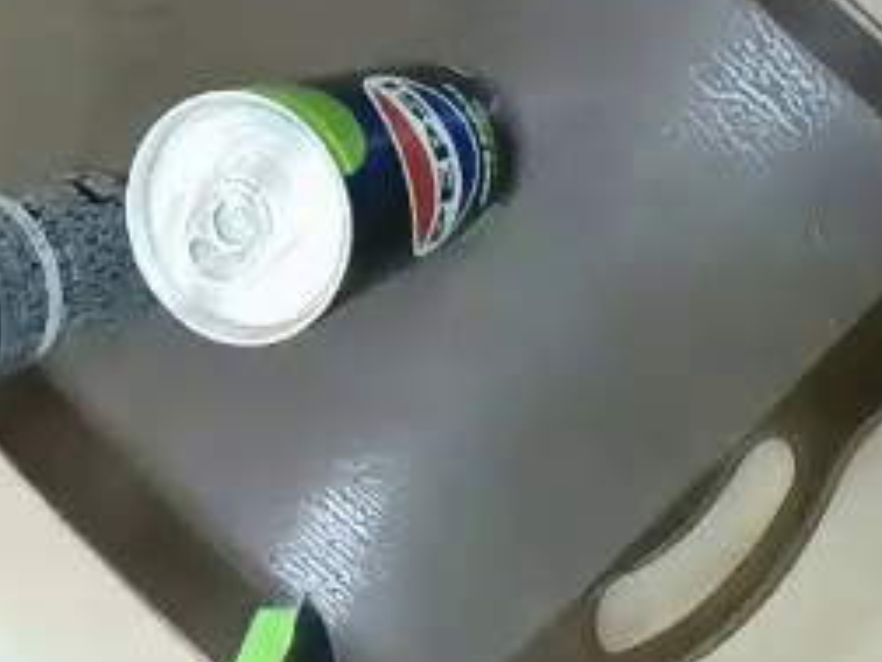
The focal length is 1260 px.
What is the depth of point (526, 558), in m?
0.39
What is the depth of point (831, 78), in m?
0.33
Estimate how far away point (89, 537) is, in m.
0.39
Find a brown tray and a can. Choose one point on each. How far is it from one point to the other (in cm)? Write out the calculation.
Brown tray: pixel (761, 222), depth ≈ 34.6 cm
Can: pixel (278, 197), depth ≈ 24.5 cm
Difference across the image ≈ 10.8 cm
Depth difference = 34.6 - 24.5 = 10.1 cm
Total distance = √(difference across the image² + depth difference²) = √(10.8² + 10.1²) = 14.8 cm
